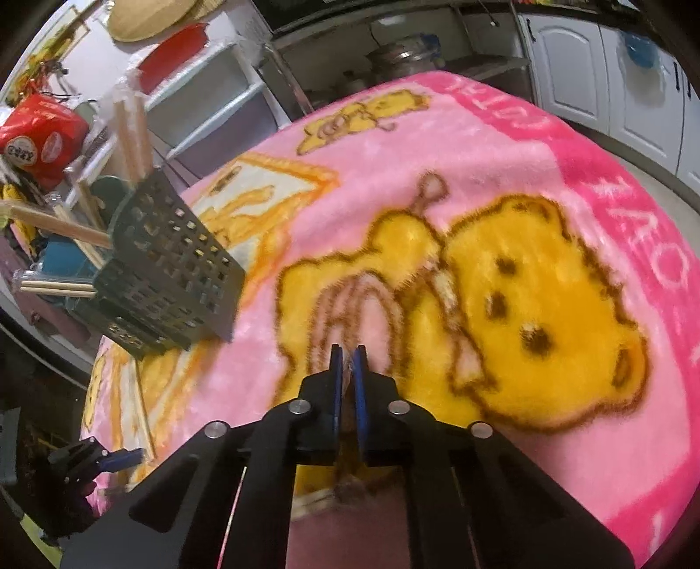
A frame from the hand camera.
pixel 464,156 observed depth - 162 millimetres
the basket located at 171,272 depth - 146 millimetres
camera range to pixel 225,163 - 652 millimetres
